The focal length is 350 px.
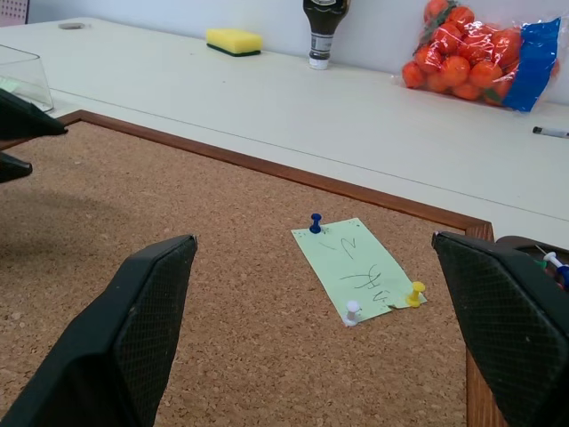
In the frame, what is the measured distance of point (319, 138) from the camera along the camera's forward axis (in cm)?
37.6

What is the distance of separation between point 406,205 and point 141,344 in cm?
23.5

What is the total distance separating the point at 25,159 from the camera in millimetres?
275

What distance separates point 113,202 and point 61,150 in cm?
9.8

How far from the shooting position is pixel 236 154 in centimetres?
30.6

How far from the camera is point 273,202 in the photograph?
25.6 centimetres

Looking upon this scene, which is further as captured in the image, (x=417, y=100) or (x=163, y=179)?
(x=417, y=100)

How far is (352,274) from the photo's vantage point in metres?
0.202

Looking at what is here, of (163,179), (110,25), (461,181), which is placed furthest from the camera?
(110,25)

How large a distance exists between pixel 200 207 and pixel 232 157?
7.4cm

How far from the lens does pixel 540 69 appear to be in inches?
18.89

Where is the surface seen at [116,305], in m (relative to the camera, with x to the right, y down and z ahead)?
(-0.031, 0.017, 0.065)

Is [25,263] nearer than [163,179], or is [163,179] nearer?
[25,263]

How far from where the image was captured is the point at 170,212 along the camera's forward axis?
23.4cm

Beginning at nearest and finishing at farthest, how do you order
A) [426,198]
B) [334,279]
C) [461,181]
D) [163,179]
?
[334,279] < [163,179] < [426,198] < [461,181]

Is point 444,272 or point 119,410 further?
point 444,272

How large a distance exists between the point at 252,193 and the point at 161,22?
27.31 inches

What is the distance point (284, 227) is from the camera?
23.3cm

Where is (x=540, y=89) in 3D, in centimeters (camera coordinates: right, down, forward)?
(36.7, -17.7, 48.9)

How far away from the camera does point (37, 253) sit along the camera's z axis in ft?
0.636

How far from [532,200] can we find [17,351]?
0.382m

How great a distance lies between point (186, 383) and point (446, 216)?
20.9 cm

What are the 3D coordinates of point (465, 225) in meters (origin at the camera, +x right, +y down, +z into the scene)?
(0.133, 0.008, 0.250)
